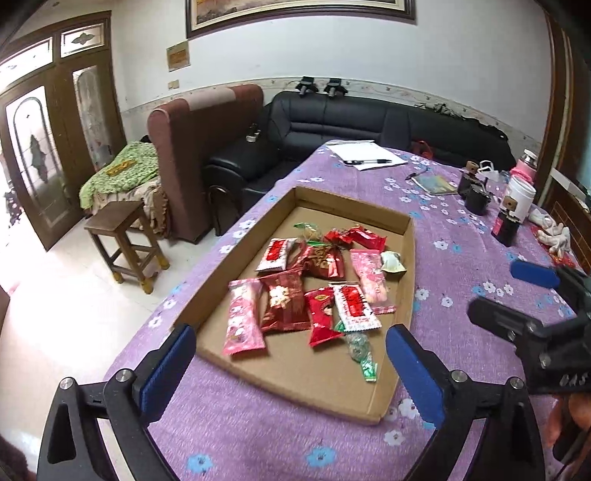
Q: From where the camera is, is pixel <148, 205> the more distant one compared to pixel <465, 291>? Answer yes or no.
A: Yes.
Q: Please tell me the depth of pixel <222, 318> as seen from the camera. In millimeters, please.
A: 240 mm.
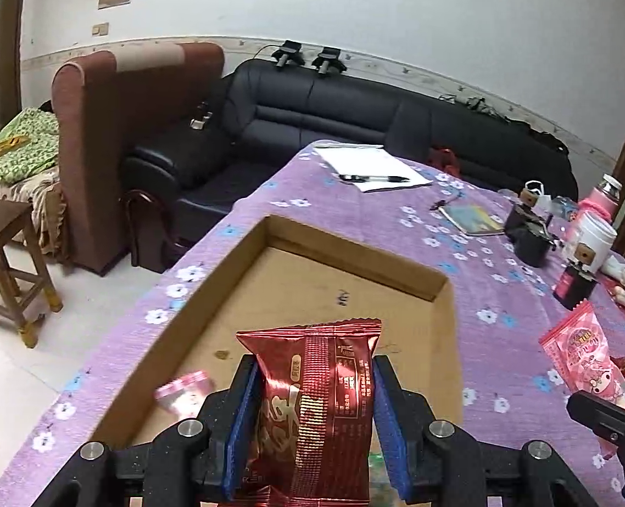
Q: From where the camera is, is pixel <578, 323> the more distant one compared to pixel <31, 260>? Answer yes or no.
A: No.
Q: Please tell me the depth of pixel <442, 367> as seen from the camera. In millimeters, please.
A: 252 mm.
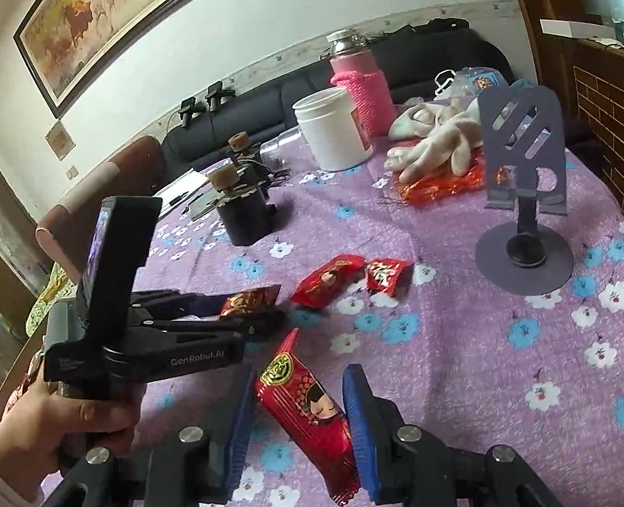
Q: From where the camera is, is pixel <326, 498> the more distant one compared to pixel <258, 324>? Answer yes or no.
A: No.
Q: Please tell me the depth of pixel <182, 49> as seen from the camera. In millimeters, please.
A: 1451 mm.
